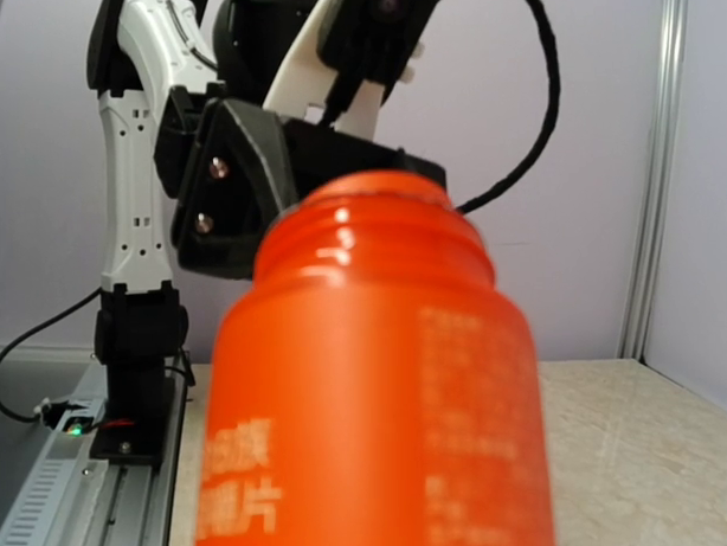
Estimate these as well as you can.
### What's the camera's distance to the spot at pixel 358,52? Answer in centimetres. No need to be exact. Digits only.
23

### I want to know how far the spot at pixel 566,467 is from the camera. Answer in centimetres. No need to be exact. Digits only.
59

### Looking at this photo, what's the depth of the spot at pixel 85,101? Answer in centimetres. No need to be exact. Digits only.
75

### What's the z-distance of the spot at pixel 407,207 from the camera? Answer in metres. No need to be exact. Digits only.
0.09

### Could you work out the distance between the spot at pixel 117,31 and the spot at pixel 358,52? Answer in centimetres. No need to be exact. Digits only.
37

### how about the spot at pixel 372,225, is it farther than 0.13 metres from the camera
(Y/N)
N

